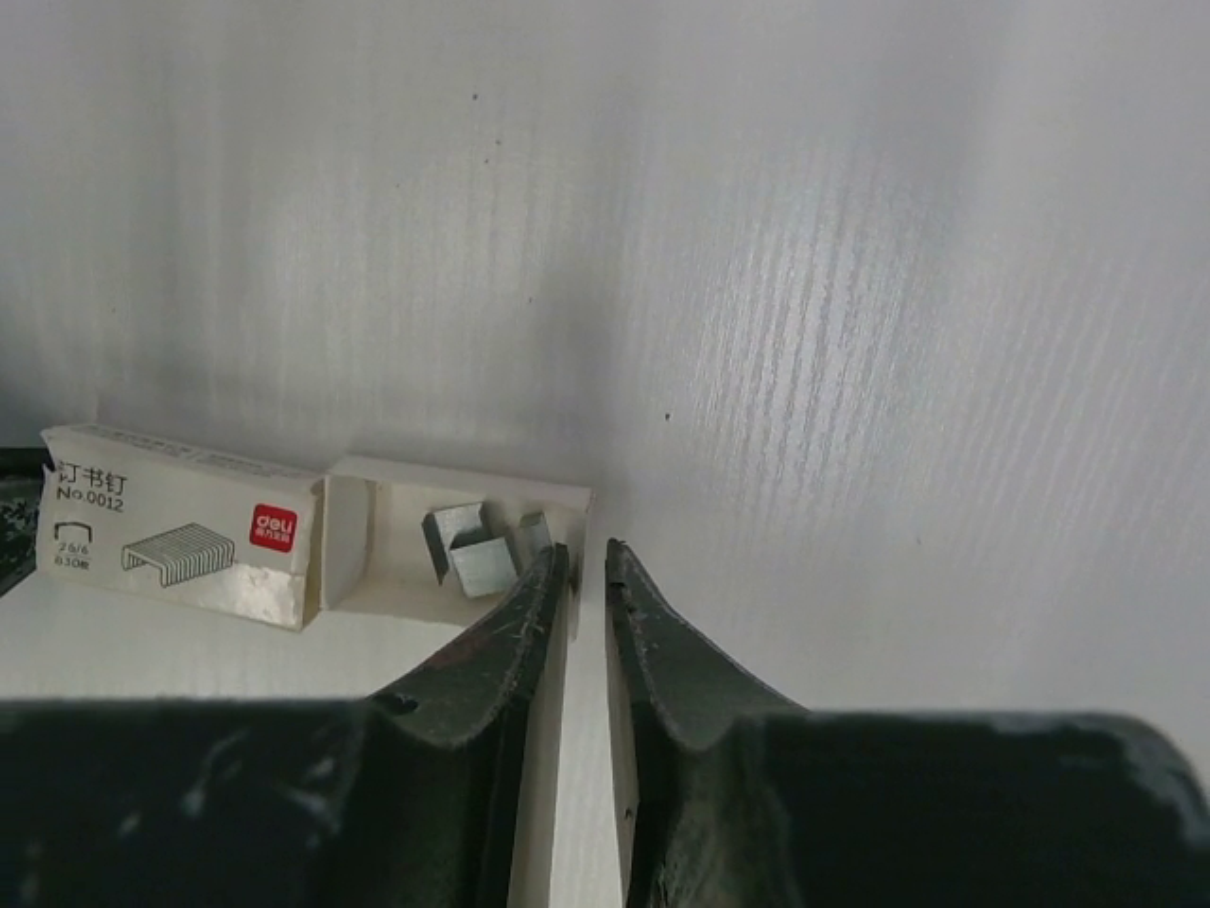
gripper aperture needed for the box seen at column 148, row 515? Tell me briefly.
Answer: That'd be about 31 mm.
How long would the box seen at column 148, row 515 be if I held it up to a ruler? Tell me briefly.
Answer: Estimated 52 mm.
Can you tell how far the box seen at column 148, row 515 is from the camera? Tell me briefly.
Answer: Depth: 143 mm.
